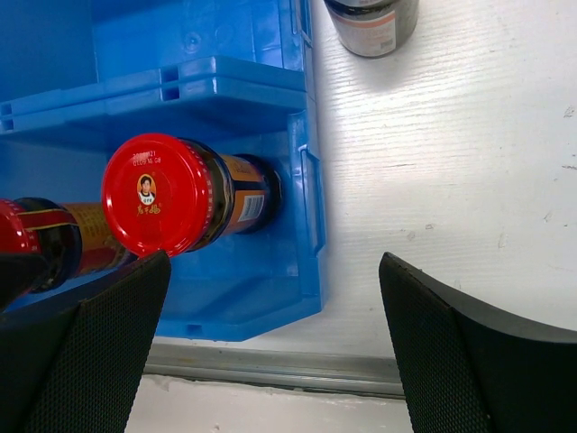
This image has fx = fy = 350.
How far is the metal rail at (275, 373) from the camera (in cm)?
33.0
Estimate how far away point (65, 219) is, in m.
0.23
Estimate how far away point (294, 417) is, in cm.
31.3
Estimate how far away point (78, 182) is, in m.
0.32
